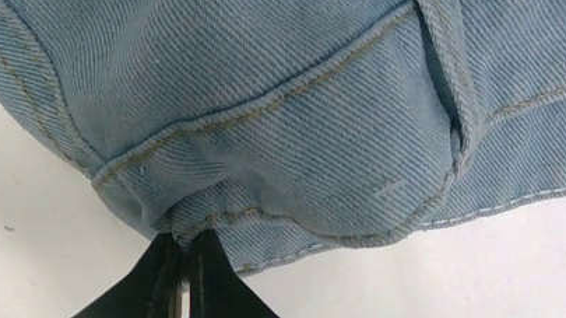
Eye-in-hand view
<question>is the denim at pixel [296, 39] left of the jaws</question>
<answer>no</answer>
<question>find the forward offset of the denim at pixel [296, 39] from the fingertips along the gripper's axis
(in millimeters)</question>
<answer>approx. 11 mm</answer>
